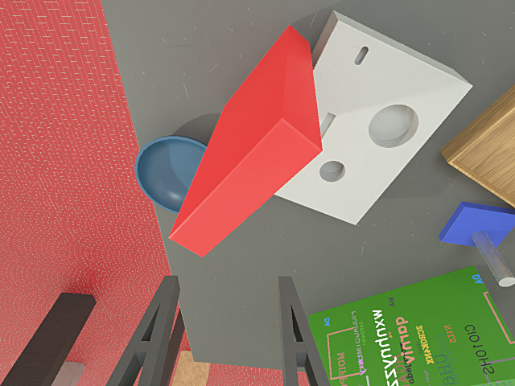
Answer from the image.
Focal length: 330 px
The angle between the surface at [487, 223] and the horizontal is 0°.
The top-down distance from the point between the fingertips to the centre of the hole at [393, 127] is 4 inches.
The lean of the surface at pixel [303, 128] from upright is 0°.
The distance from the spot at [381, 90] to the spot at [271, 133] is 6 inches.
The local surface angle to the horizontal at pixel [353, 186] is 0°.
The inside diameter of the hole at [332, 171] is 1 inch.
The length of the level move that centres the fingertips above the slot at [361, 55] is 3 inches.
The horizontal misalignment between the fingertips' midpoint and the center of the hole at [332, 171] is 3 inches.
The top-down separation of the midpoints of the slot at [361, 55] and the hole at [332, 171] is 4 inches.
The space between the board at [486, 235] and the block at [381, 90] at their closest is 4 inches.
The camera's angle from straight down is 38°.
